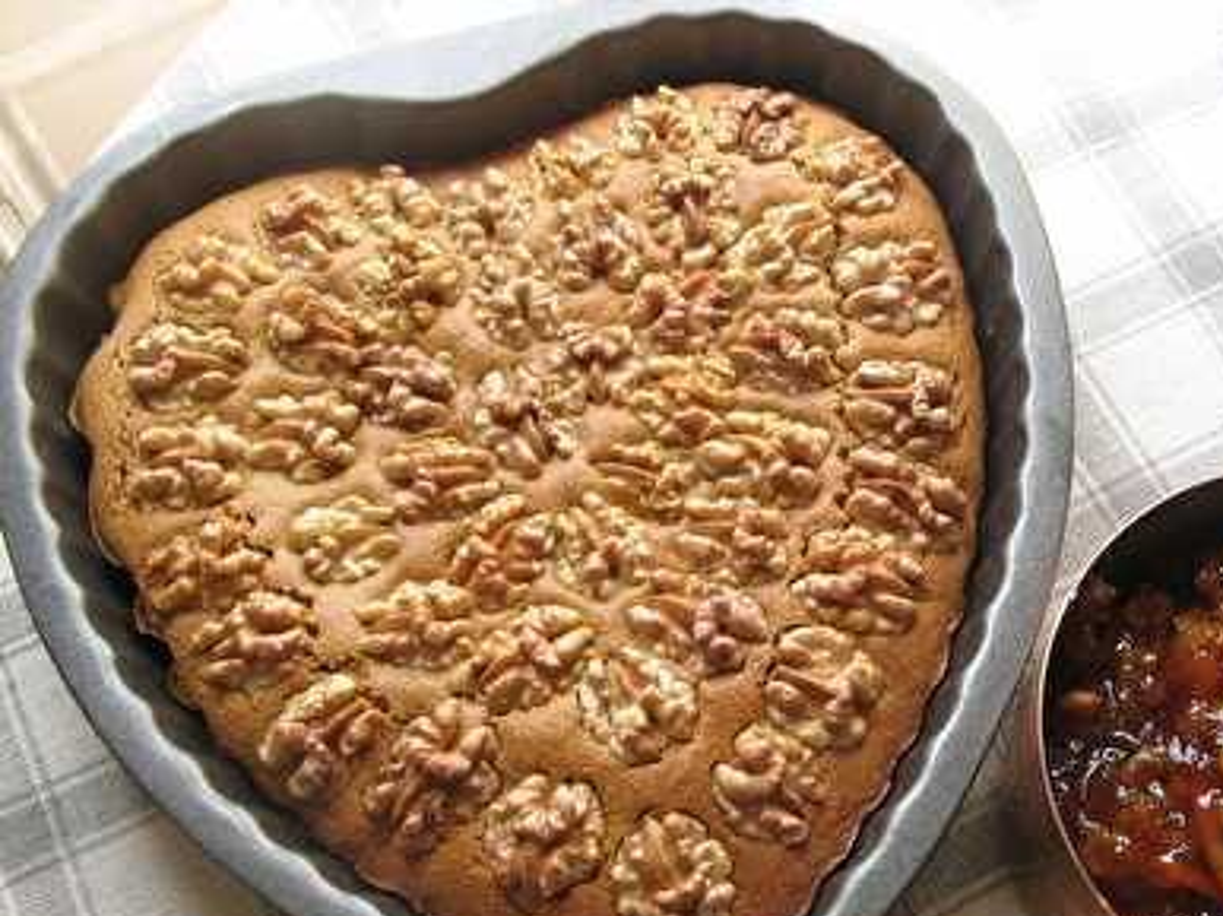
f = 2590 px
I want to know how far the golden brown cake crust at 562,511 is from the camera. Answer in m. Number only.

0.630

